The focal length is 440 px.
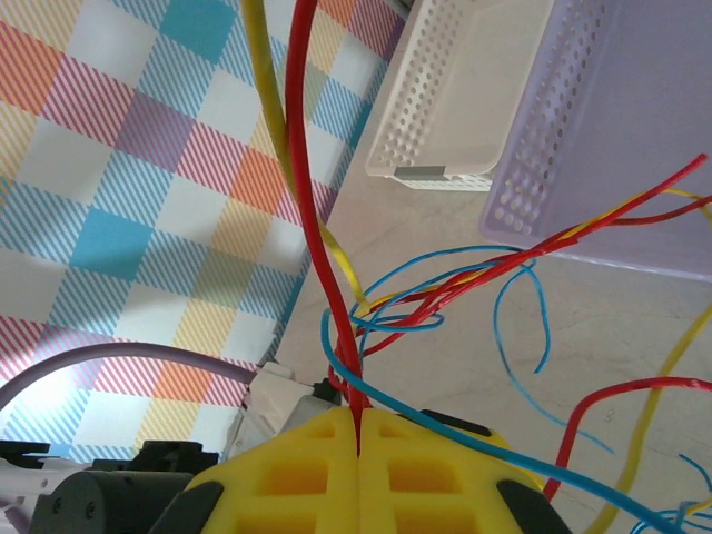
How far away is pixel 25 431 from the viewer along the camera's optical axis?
2.004 feet

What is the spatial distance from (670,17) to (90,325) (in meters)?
0.773

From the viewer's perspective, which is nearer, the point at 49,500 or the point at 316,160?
the point at 49,500

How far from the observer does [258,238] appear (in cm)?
74.8

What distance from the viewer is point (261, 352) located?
797 mm

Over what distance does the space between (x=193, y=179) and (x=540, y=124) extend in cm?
49.4

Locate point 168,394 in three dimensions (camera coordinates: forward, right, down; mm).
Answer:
(716, -300, 207)

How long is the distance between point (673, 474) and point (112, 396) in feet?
2.284

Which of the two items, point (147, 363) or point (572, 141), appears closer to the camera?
point (572, 141)

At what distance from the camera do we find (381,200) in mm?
655

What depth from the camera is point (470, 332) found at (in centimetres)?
46.5

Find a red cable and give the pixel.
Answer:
[308,218]

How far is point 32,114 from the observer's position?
1.788 feet

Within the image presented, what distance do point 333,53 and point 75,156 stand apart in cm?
44.2

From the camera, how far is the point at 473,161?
528 millimetres

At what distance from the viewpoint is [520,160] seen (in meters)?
0.399

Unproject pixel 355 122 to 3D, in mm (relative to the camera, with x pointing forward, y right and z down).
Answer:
(807, 9, -269)

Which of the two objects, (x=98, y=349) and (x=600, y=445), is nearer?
(x=600, y=445)
